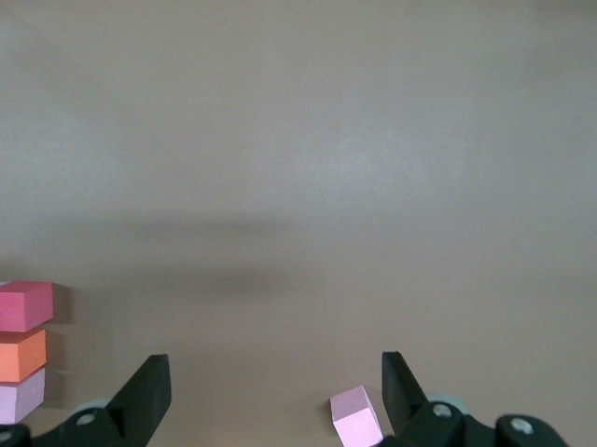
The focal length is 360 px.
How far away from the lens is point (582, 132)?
1.829 feet

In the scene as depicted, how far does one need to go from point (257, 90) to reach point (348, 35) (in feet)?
0.526

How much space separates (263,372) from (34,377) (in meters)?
0.364

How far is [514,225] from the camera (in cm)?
57.2

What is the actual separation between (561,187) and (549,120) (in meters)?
0.107

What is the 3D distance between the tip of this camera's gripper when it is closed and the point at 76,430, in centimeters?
8.3

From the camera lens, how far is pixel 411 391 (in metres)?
0.115

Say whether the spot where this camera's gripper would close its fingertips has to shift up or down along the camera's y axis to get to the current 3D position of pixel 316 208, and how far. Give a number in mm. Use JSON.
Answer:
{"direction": "up", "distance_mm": 86}

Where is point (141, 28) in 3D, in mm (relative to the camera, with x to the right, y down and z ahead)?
(-242, -299, 543)

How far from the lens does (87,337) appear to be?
0.589m

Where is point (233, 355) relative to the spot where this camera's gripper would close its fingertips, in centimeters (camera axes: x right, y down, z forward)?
(-9.9, 15.5, 42.8)

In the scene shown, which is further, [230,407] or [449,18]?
[230,407]

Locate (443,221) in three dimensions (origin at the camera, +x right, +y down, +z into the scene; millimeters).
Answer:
(227, -6, 571)

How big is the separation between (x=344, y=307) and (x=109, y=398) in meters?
0.422

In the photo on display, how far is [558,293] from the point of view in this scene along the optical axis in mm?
582

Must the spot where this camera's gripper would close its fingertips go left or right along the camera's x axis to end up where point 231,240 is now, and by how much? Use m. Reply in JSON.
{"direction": "left", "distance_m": 0.098}

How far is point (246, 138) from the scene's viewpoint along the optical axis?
1.834 ft

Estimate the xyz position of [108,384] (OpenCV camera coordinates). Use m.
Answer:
(-0.320, 0.266, 0.597)

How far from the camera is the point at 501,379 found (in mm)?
596

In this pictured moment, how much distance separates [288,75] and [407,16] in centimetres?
20.0

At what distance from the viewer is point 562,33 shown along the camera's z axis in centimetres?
54.4

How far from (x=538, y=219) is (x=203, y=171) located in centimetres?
53.6

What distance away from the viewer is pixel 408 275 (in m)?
0.580

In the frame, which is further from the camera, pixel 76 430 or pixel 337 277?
pixel 337 277
